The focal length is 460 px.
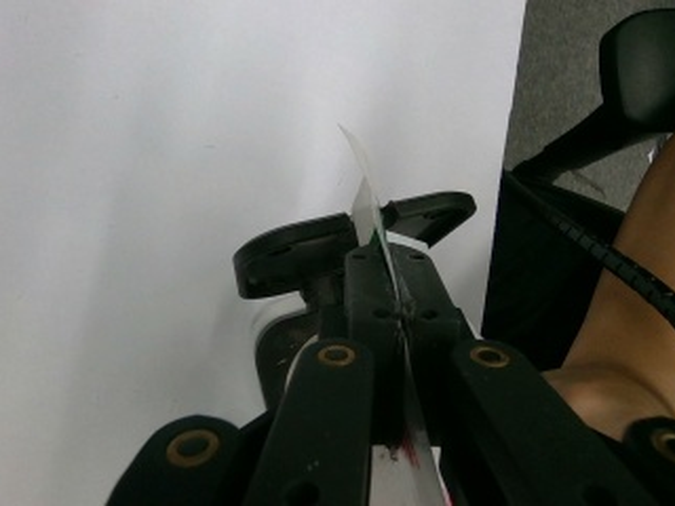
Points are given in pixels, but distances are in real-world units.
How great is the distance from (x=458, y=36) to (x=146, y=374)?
0.283m

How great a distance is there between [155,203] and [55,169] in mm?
53

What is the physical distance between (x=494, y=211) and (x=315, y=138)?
12.9 cm

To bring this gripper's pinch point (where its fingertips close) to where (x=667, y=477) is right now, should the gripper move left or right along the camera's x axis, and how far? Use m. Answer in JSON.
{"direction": "right", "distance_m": 0.027}

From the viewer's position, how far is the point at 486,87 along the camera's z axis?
0.302 metres

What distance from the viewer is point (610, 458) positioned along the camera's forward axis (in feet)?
0.166

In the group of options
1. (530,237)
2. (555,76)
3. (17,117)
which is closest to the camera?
(17,117)

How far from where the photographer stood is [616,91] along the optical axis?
13.06 inches

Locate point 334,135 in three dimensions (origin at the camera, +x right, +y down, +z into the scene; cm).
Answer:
(-0.2, -7.2, 28.0)

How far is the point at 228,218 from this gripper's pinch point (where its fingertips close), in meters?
0.173

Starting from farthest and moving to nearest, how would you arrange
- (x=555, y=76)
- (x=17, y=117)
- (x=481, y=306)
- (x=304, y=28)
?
(x=555, y=76)
(x=481, y=306)
(x=304, y=28)
(x=17, y=117)

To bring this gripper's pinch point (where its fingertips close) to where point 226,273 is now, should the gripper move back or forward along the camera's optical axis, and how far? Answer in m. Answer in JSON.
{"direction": "forward", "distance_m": 0.152}

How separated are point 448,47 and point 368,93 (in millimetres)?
64

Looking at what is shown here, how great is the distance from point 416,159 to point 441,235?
0.548 feet

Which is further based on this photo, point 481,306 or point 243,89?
point 481,306

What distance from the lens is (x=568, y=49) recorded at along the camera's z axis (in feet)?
3.497

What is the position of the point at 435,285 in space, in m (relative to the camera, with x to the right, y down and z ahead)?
(0.020, 0.007, 0.091)

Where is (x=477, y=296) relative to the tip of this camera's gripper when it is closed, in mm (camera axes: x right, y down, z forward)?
(82, 21, 189)

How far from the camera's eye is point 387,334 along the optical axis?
81mm

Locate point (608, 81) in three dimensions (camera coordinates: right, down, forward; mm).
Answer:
(204, -129, 339)

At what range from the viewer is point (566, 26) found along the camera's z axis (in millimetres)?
1064

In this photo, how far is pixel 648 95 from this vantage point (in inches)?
12.96

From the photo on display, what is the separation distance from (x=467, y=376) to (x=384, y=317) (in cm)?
2.1

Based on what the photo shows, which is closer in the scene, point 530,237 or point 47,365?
point 47,365

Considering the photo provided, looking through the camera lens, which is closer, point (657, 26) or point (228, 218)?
point (228, 218)

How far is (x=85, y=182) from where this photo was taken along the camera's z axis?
0.249m

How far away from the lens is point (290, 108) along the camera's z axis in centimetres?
27.4
